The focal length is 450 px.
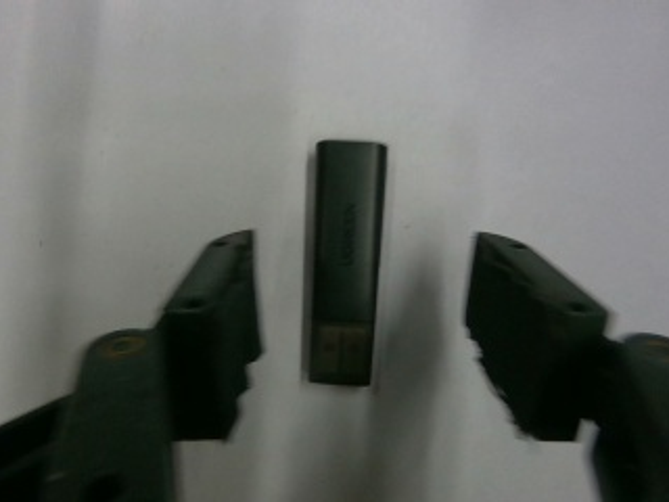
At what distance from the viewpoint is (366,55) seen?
12.4 centimetres

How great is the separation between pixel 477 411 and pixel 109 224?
0.360 feet

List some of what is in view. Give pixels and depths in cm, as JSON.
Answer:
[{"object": "little black stick", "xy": [345, 260], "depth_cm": 11.4}]

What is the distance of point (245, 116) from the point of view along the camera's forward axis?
122 millimetres

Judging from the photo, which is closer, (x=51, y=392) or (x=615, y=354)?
(x=615, y=354)

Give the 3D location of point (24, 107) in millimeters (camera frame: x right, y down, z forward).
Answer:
(-85, -39, 121)

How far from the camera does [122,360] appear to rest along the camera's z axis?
2.48 inches

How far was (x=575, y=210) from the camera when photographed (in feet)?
0.404

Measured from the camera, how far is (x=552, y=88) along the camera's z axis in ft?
0.409

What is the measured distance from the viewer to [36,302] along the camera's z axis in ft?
0.388

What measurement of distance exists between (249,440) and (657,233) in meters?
0.122

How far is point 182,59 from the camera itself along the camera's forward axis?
0.122 meters

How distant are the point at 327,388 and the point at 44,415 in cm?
7.0

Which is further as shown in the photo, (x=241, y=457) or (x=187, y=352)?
(x=241, y=457)

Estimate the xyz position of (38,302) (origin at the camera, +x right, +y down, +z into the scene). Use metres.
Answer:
(-0.079, 0.014, 0.118)

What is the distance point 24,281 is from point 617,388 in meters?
0.135

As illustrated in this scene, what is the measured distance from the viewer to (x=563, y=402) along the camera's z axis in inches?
2.92
